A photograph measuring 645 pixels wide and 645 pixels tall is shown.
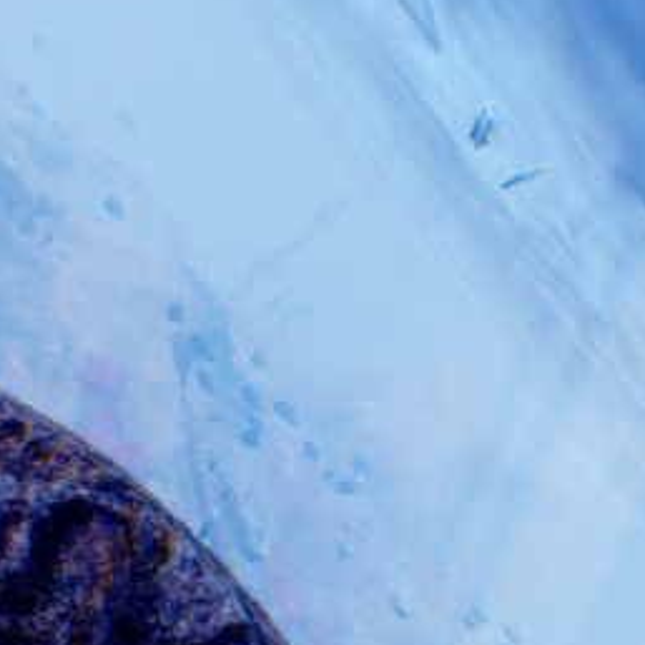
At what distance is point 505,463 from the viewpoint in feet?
127

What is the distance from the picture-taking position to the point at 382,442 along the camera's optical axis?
3486cm

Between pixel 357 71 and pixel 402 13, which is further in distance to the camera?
pixel 357 71

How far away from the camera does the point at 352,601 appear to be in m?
24.4

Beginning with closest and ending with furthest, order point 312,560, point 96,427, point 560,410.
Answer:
point 96,427 < point 312,560 < point 560,410

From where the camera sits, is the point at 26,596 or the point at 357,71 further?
the point at 357,71

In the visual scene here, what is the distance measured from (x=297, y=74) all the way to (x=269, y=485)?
28.8m

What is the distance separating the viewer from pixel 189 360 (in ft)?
77.8

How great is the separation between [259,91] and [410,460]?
157 ft

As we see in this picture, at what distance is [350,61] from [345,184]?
33057 millimetres

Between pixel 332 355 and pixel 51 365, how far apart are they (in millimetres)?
38804

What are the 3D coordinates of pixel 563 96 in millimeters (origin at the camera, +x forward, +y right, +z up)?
(17023, 5052, 4504)

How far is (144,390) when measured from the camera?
21726 millimetres

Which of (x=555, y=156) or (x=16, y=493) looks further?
(x=555, y=156)

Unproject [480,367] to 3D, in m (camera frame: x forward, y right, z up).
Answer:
(73.44, 14.87, -4.50)

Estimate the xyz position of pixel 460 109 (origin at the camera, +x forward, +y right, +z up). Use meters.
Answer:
(24.28, 4.15, 5.94)

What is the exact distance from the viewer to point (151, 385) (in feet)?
72.5

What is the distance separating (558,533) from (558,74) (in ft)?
110

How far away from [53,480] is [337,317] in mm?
56308

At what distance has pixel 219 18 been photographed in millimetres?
63468

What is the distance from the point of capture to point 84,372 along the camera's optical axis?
20.0m

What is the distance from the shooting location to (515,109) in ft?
65.9

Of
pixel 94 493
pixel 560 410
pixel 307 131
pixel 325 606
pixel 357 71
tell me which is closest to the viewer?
pixel 94 493
